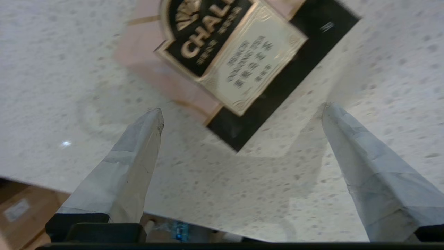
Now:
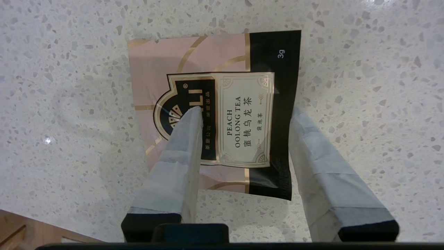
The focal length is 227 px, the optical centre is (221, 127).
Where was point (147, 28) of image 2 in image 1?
out of view
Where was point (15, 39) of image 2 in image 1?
out of view
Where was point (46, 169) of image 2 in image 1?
[32, 125]
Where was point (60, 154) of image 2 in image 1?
[42, 108]
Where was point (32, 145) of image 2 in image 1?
[17, 104]
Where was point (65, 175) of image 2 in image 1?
[48, 128]
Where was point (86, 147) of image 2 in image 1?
[63, 98]
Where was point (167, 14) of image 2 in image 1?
out of view
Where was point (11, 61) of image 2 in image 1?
out of view
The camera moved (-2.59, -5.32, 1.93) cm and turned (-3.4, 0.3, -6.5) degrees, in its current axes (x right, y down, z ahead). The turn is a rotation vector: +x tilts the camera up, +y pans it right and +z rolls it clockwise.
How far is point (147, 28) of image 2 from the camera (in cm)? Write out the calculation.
Same point in image 1: out of view, so can't triangulate
Depth by eye ≈ 11.4 cm
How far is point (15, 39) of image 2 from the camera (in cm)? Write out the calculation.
Same point in image 1: out of view, so can't triangulate
Depth by eye ≈ 11.7 cm
